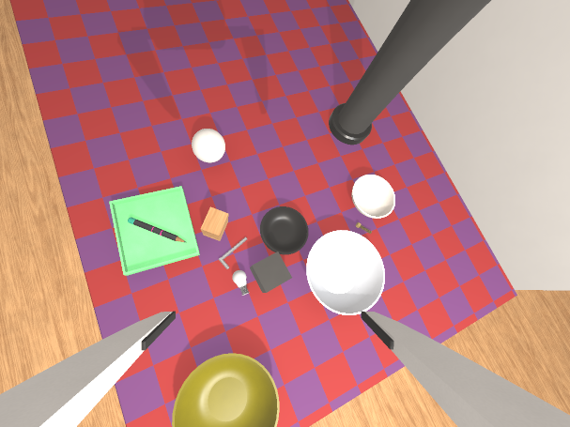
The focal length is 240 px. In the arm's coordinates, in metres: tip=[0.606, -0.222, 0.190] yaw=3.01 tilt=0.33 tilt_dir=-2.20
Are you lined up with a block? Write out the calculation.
Block: at (214, 223)
Where the gripper would land: (242, 298)
Offset right in the image ~ -0.049 m
Offset up in the image ~ 0.113 m
Image right, in the arm's axes = (cos(yaw), sin(yaw)) = (cos(3.01), sin(3.01)) = (-0.991, 0.131)
Image up, in the arm's axes = (-sin(yaw), cos(yaw)) = (-0.131, -0.991)
Move = offset right * image right + offset up * image up = -0.049 * (-0.991, 0.131) + 0.113 * (-0.131, -0.991) = (0.034, -0.118) m
Goal = tip + move = (0.606, -0.222) + (0.034, -0.118) = (0.640, -0.340) m
Length of the move = sqrt(0.034**2 + (-0.118)**2) = 0.123 m
Lined up (within 0.02 m)? 0.123 >= 0.02, so no
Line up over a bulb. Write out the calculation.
Bulb: at (240, 281)
Where the gripper would land: (242, 298)
Offset right in the image ~ -0.005 m
Offset up in the image ~ 0.028 m
Image right, in the arm's axes = (cos(yaw), sin(yaw)) = (cos(3.01), sin(3.01)) = (-0.991, 0.131)
Image up, in the arm's axes = (-sin(yaw), cos(yaw)) = (-0.131, -0.991)
Move = offset right * image right + offset up * image up = -0.005 * (-0.991, 0.131) + 0.028 * (-0.131, -0.991) = (0.001, -0.028) m
Goal = tip + move = (0.606, -0.222) + (0.001, -0.028) = (0.607, -0.250) m
Length of the move = sqrt(0.001**2 + (-0.028)**2) = 0.028 m
Lined up before the move (within 0.02 m)? 0.028 >= 0.02, so no
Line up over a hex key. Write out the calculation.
Hex key: at (229, 251)
Where the gripper would land: (242, 298)
Offset right in the image ~ -0.024 m
Offset up in the image ~ 0.075 m
Image right, in the arm's axes = (cos(yaw), sin(yaw)) = (cos(3.01), sin(3.01)) = (-0.991, 0.131)
Image up, in the arm's axes = (-sin(yaw), cos(yaw)) = (-0.131, -0.991)
Move = offset right * image right + offset up * image up = -0.024 * (-0.991, 0.131) + 0.075 * (-0.131, -0.991) = (0.014, -0.077) m
Goal = tip + move = (0.606, -0.222) + (0.014, -0.077) = (0.620, -0.299) m
Length of the move = sqrt(0.014**2 + (-0.077)**2) = 0.078 m
Lined up before the move (within 0.02 m)? 0.078 >= 0.02, so no
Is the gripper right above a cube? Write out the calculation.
Cube: at (270, 272)
Where the gripper would land: (242, 298)
Offset right in the image ~ 0.039 m
Offset up in the image ~ 0.039 m
Image right, in the arm's axes = (cos(yaw), sin(yaw)) = (cos(3.01), sin(3.01)) = (-0.991, 0.131)
Image up, in the arm's axes = (-sin(yaw), cos(yaw)) = (-0.131, -0.991)
Move = offset right * image right + offset up * image up = 0.039 * (-0.991, 0.131) + 0.039 * (-0.131, -0.991) = (-0.044, -0.034) m
Goal = tip + move = (0.606, -0.222) + (-0.044, -0.034) = (0.562, -0.256) m
Length of the move = sqrt((-0.044)**2 + (-0.034)**2) = 0.056 m
Lined up (within 0.02 m)? 0.056 >= 0.02, so no
